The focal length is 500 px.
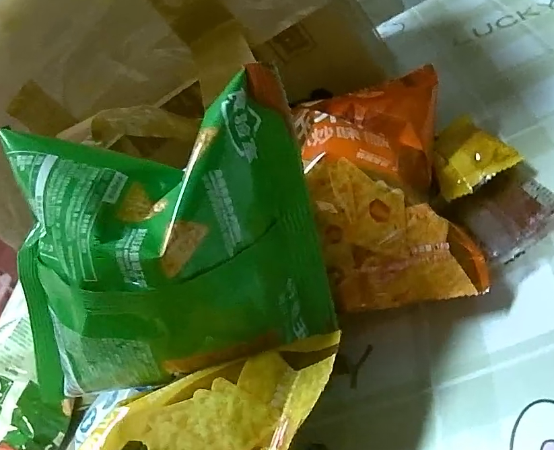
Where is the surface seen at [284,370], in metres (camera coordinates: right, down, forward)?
(0.003, 0.052, 0.176)

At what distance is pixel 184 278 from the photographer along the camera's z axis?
0.551 ft

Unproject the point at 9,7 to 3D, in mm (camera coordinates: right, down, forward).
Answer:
(-145, -134, 243)

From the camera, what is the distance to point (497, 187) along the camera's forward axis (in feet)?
0.764

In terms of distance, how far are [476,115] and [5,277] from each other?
3.444 feet

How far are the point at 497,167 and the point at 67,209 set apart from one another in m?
0.189

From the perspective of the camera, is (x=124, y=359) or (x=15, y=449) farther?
(x=15, y=449)

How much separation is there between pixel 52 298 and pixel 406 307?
15.3cm

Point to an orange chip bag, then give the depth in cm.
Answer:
(382,192), 20.1 cm

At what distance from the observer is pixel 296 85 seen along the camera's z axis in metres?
0.282

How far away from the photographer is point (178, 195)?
15.7 centimetres

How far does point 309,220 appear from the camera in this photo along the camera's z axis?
0.582ft

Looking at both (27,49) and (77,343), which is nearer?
(77,343)

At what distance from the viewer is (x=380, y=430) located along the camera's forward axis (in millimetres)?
188

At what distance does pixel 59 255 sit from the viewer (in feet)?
0.560

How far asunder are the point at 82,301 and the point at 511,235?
0.181 meters

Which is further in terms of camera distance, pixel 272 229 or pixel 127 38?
pixel 127 38

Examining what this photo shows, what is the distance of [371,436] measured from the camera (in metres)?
0.188
